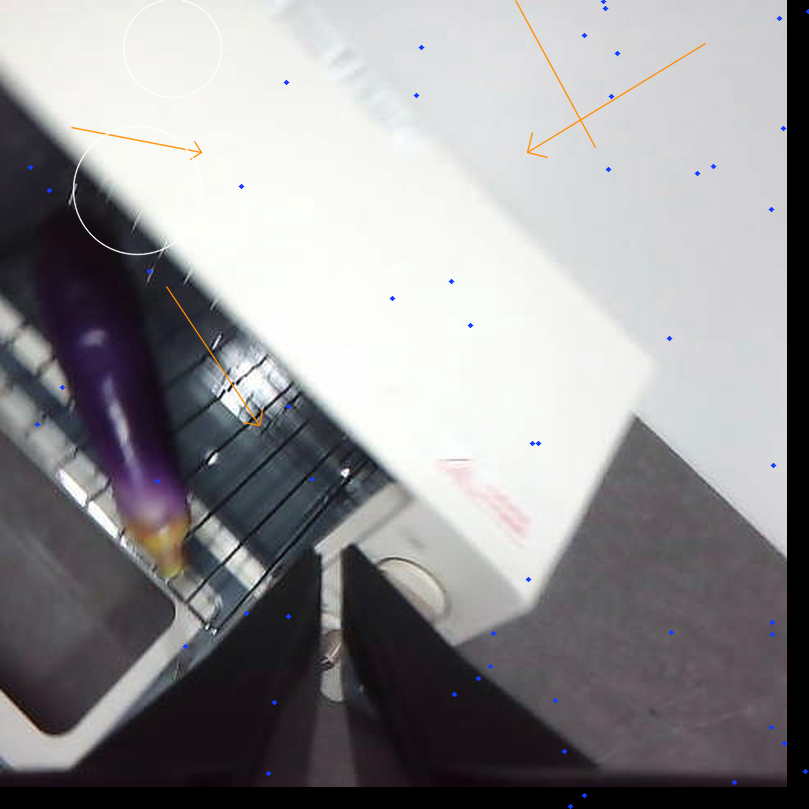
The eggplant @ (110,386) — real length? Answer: 7.6 inches
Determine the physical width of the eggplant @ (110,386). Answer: 1.6 inches
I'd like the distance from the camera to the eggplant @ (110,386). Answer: 13.9 inches
